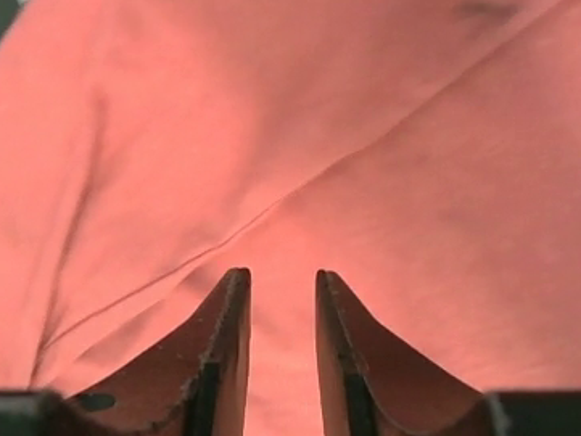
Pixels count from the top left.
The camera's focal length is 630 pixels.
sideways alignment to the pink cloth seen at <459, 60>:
5.8 cm right
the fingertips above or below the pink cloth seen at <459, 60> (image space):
below
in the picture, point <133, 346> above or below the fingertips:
below
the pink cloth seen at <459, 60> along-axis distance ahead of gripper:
8.6 cm
